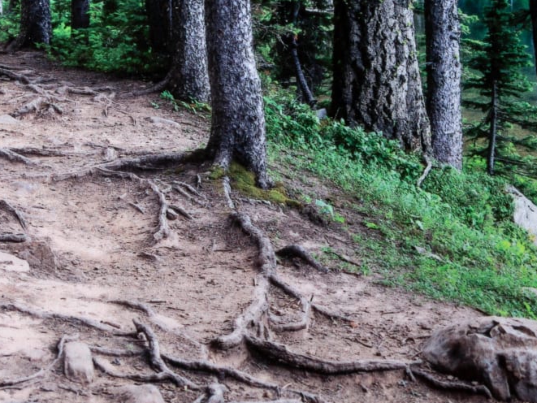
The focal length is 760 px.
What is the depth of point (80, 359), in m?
5.00
